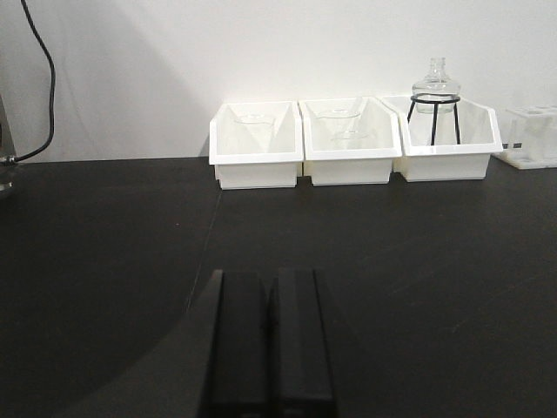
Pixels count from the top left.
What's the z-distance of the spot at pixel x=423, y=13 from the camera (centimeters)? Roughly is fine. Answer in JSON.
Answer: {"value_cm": 82}
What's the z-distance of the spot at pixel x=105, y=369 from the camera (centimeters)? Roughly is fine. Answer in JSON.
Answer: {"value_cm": 36}
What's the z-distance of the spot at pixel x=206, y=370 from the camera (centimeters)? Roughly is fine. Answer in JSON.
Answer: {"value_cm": 8}
